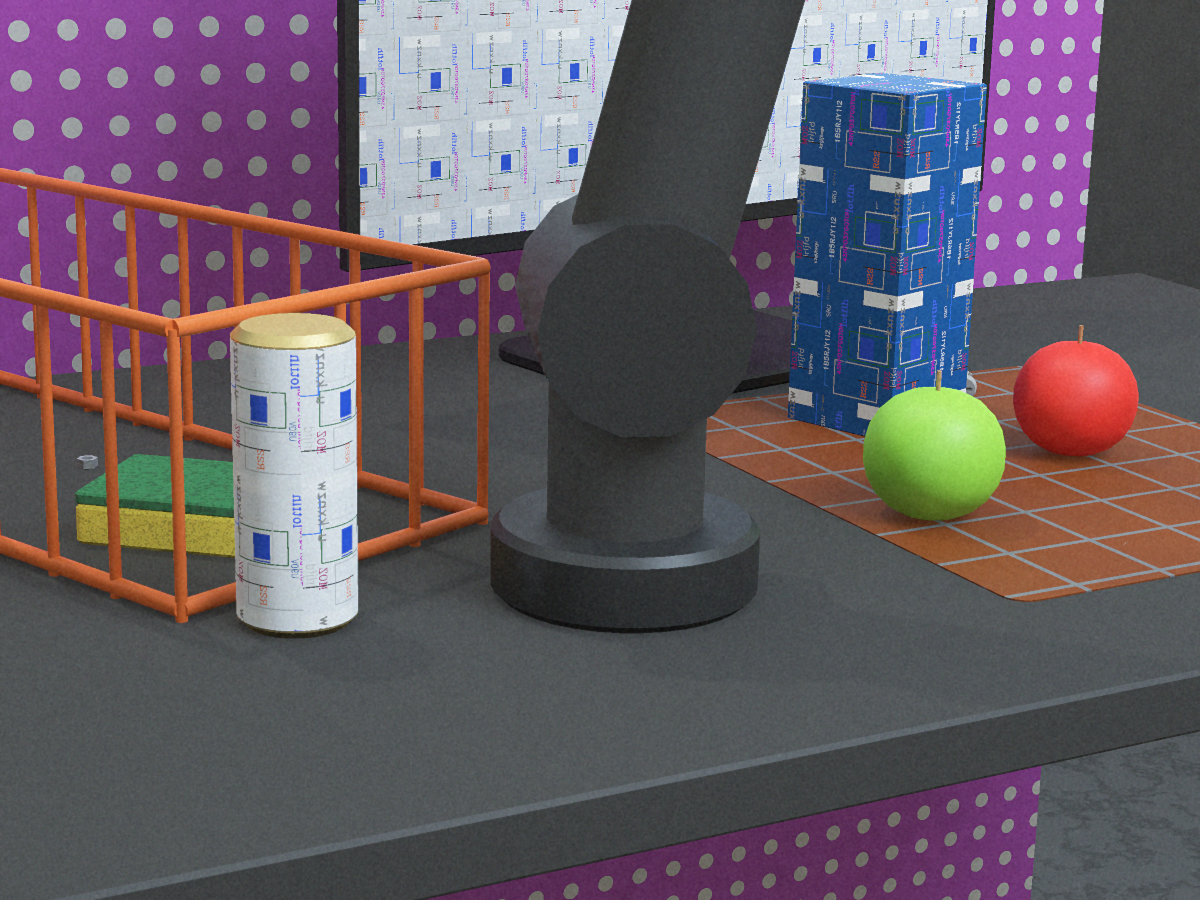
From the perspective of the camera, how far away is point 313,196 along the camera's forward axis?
5.075ft

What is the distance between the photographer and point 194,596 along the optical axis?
988 millimetres

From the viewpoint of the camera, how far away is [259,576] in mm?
958

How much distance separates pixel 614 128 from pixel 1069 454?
420 mm

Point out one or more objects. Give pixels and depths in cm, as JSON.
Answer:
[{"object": "box", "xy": [883, 242], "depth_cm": 126.6}]

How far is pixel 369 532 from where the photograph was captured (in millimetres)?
1112

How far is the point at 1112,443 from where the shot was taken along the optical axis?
125.5cm

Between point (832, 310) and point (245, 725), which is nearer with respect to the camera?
point (245, 725)

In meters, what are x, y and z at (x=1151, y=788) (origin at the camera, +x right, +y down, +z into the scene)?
(0.713, 0.438, 2.892)

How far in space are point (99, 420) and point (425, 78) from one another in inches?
10.83

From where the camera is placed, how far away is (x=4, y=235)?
145.4 cm

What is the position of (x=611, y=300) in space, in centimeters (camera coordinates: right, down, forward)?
(0.5, -6.3, 94.7)

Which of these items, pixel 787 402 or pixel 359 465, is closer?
pixel 359 465

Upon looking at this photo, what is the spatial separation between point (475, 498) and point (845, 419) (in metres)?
0.254

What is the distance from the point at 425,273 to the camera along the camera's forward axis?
1059 millimetres

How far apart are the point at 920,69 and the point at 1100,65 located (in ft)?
5.434

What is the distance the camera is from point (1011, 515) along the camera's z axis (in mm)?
1160

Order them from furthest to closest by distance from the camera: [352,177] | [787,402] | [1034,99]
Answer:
[1034,99]
[787,402]
[352,177]
